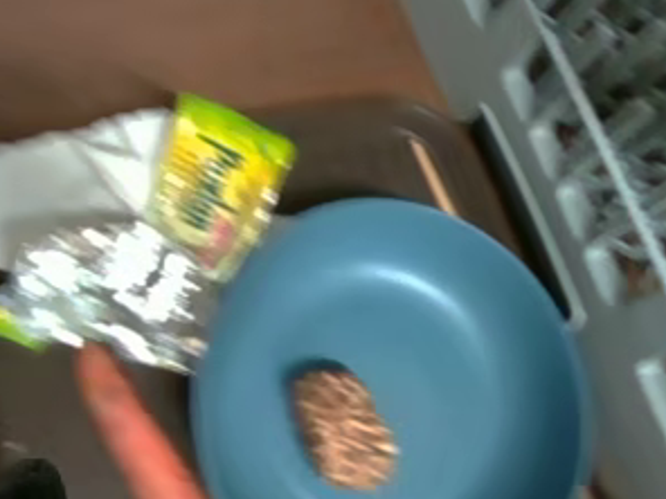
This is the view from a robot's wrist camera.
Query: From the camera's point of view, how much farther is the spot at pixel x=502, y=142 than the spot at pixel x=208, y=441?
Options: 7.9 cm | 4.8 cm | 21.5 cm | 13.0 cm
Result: 13.0 cm
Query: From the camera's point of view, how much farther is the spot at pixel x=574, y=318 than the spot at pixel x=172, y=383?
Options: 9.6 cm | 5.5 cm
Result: 5.5 cm
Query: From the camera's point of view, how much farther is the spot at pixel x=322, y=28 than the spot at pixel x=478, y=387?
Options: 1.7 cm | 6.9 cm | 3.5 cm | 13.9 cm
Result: 6.9 cm
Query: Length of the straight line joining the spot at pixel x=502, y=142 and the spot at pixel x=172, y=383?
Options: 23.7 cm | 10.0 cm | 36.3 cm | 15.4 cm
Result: 23.7 cm
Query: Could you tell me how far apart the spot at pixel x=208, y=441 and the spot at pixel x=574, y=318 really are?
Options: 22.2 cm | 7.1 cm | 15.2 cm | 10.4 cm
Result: 22.2 cm
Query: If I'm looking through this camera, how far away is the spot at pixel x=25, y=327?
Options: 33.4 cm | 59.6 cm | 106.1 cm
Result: 33.4 cm
